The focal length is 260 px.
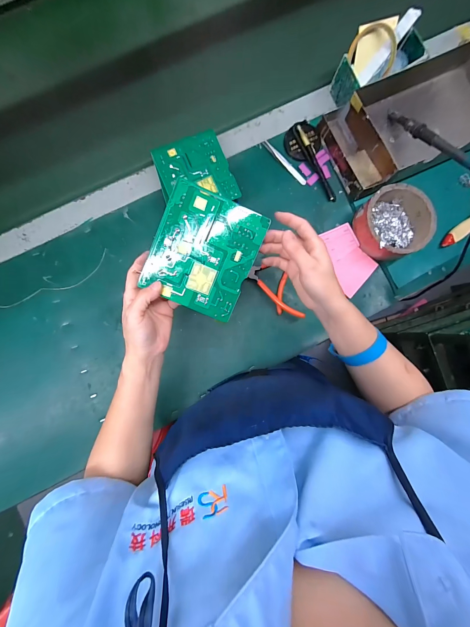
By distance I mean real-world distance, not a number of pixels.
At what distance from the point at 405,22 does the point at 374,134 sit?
18.8 centimetres

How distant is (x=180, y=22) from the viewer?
1.766ft

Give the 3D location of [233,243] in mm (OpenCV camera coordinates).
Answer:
(-1, -81, 301)

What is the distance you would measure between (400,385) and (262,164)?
1.458 ft

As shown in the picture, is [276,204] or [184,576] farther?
[276,204]

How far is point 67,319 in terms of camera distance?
1.531 feet

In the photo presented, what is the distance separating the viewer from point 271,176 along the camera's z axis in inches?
19.71

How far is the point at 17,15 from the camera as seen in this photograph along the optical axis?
495 millimetres

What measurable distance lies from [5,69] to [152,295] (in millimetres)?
643

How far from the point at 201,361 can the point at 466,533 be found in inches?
14.96

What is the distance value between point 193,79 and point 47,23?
303 millimetres

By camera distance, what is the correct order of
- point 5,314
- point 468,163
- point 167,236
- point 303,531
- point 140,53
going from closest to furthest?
point 303,531 < point 167,236 < point 468,163 < point 5,314 < point 140,53

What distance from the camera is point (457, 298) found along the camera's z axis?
1.051 m

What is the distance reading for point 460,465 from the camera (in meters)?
0.189

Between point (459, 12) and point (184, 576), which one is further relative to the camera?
point (459, 12)

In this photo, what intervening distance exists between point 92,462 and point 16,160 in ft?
1.812

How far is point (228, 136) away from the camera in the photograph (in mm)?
500

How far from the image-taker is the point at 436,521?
157 millimetres

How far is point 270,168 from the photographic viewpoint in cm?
50.0

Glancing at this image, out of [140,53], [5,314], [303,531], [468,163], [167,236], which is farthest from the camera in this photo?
[140,53]

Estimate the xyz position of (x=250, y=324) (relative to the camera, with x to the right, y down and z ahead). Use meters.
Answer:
(0.028, 0.019, 0.474)

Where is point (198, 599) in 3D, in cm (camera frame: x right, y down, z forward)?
(-2.2, 17.1, 15.5)
